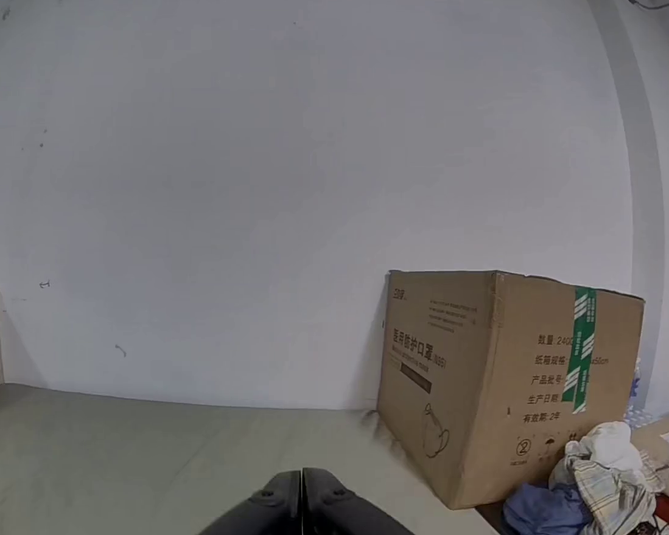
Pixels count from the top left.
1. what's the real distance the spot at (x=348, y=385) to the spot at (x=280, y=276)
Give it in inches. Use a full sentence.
The distance of the spot at (x=348, y=385) from the spot at (x=280, y=276) is about 17.8 inches.
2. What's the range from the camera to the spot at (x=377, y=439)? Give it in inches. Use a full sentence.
Measured from the camera, the spot at (x=377, y=439) is 35.7 inches away.
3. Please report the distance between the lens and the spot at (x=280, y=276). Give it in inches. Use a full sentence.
The distance between the camera and the spot at (x=280, y=276) comes out to 44.8 inches.
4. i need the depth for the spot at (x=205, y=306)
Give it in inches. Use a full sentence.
The spot at (x=205, y=306) is at a depth of 43.0 inches.
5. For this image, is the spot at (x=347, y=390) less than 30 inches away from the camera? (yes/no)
No
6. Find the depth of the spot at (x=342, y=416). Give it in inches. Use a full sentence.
The z-distance from the camera to the spot at (x=342, y=416) is 42.0 inches.
